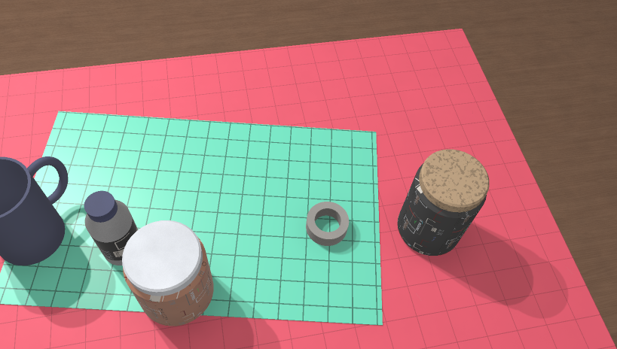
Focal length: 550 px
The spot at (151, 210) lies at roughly 675 mm from the camera.
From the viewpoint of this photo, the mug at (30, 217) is 572 mm away.
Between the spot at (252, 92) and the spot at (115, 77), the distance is 198 mm.
